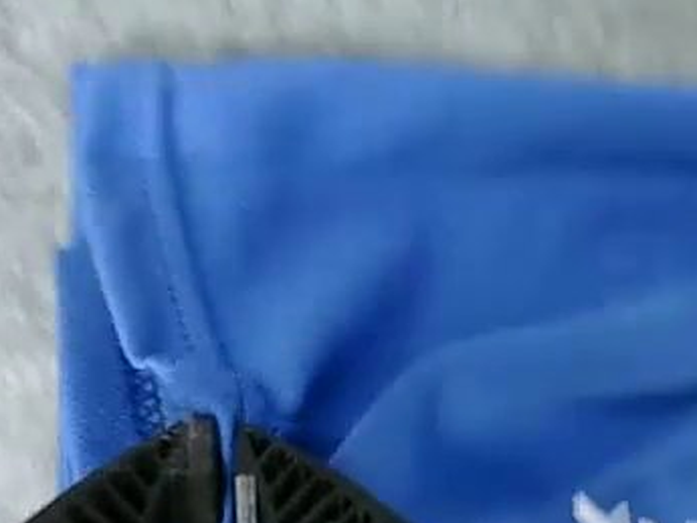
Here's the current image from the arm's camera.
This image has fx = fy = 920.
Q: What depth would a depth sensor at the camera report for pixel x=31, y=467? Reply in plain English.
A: Pixel x=31, y=467 sits about 206 mm away.
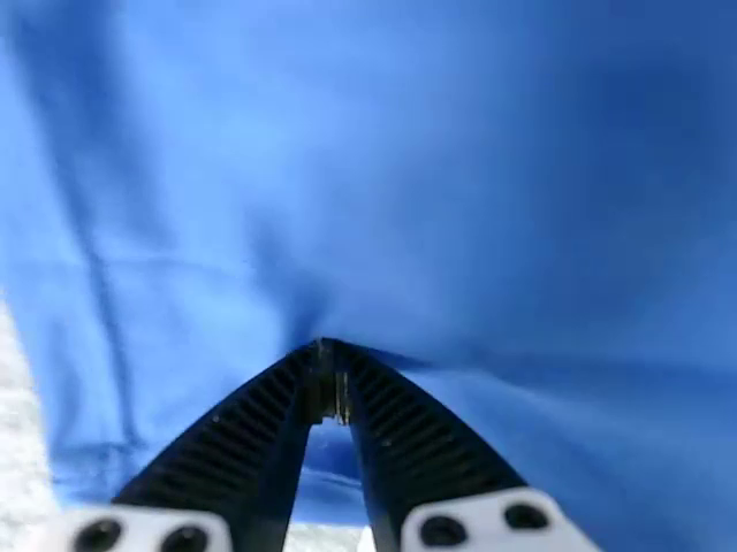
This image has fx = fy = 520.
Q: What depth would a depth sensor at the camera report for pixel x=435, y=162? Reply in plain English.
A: Pixel x=435, y=162 sits about 105 mm away.
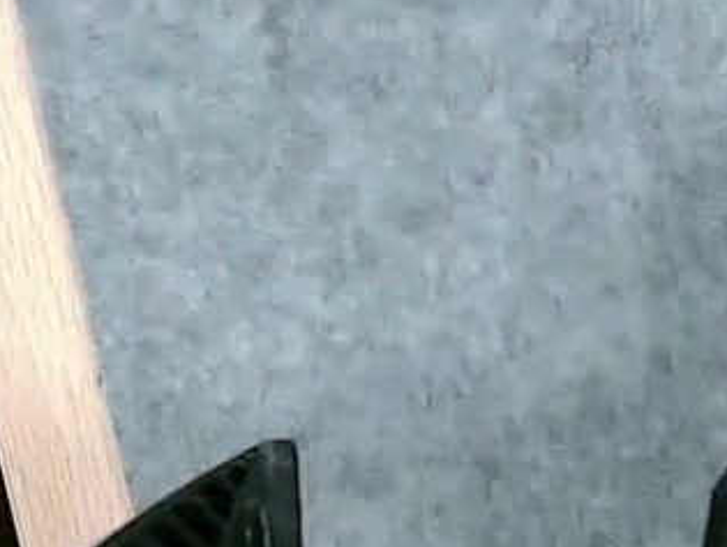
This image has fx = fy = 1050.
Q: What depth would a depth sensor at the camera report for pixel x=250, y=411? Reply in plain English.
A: Pixel x=250, y=411 sits about 196 mm away.
